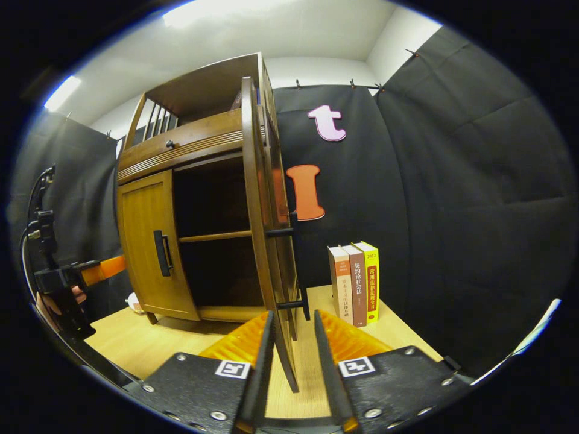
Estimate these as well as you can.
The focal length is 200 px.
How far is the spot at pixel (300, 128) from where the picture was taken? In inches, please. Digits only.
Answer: 40.6
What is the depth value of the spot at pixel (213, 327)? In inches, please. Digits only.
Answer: 22.9
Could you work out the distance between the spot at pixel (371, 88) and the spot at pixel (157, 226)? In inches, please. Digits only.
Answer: 63.2
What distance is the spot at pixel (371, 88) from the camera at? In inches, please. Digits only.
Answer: 40.6
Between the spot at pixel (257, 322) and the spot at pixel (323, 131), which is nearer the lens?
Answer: spot at pixel (257, 322)
